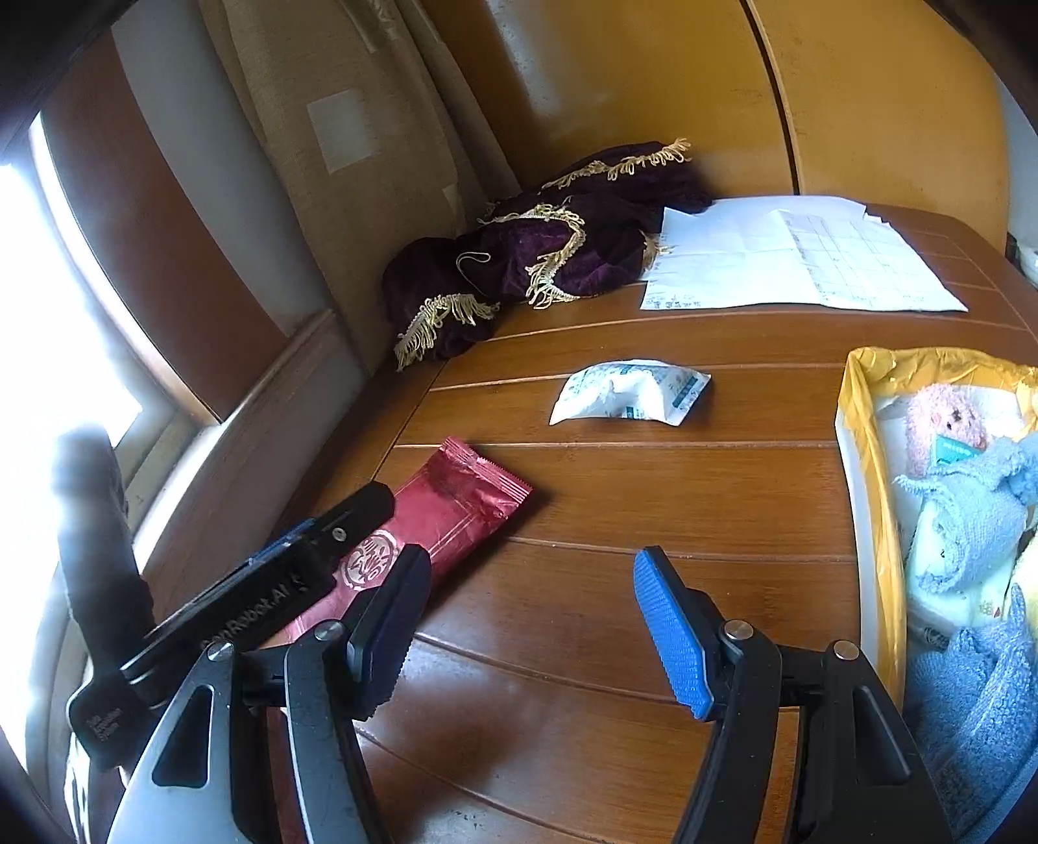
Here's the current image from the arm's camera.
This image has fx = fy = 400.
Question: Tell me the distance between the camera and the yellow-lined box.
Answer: Roughly 0.104 metres from the viewpoint.

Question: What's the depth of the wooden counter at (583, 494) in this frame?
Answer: The depth is 0.207 metres.

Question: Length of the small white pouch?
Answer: close to 0.083 metres

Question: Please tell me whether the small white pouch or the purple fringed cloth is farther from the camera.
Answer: The purple fringed cloth is more distant.

